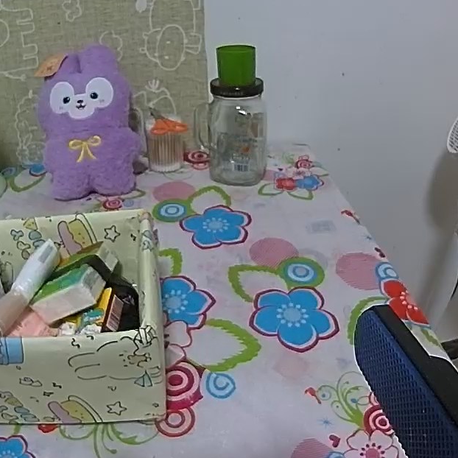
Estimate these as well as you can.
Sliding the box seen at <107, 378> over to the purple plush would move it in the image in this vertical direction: up.
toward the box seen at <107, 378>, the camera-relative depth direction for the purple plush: closer
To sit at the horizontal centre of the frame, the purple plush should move right.
